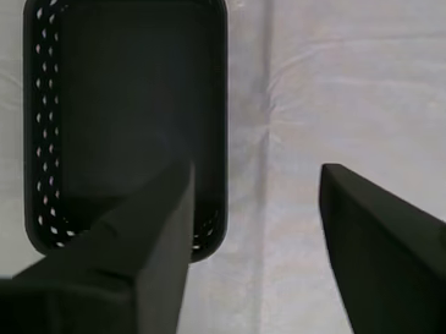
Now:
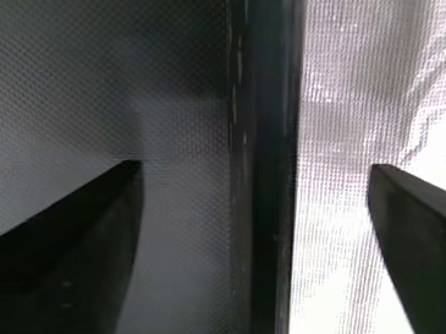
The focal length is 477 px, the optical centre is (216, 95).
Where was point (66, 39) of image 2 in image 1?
[168, 73]
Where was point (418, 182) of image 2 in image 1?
on the gripper
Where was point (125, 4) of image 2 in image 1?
[186, 63]
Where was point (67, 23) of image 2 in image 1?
[169, 69]
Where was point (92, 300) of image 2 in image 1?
on the gripper
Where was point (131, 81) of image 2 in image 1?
[186, 86]
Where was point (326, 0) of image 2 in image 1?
[243, 63]
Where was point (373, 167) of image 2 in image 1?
on the gripper
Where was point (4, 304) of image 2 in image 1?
on the gripper
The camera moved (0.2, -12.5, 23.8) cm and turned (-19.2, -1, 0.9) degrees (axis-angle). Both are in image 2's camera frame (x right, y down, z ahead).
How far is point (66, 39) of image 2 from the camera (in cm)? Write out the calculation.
Same point in image 1: (168, 73)
Lens distortion: small
With the camera's turn undone = (168, 73) rotated by (19.2, 1, -0.9) degrees = (171, -95)
Shift in y = -95 - 39 = -134 px
Pixels from centre = -95 - 95 = -190 px
Depth = (focal length * move down - pixels from centre * move ahead) / shift = (477 * (-12.5) - (-190) * 23.8) / (-134) = (-5962.5 - (-4522)) / (-134) = -1440.5 / (-134) = 10.8 cm
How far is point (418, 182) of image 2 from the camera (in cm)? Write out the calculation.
Same point in image 1: it moves with the camera, so can't triangulate
Depth ~ 9.3 cm
